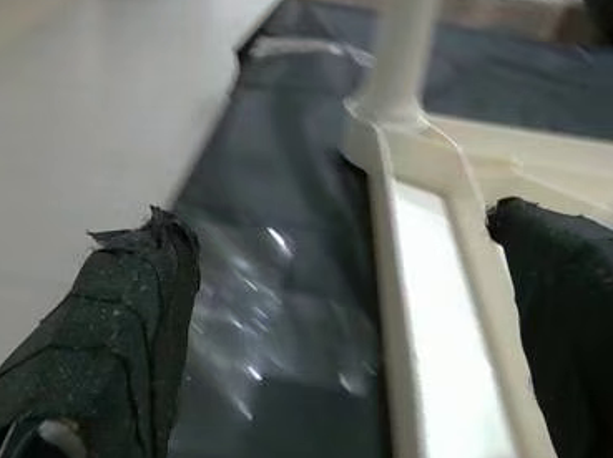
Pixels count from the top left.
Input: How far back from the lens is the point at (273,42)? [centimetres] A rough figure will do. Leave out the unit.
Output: 67
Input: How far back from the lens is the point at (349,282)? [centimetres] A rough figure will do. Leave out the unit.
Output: 34
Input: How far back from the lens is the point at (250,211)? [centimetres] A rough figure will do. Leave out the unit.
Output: 39
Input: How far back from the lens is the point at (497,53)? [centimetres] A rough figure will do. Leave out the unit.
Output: 77
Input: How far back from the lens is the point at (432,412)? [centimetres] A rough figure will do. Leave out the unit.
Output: 26
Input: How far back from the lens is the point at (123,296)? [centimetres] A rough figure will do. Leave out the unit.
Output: 8
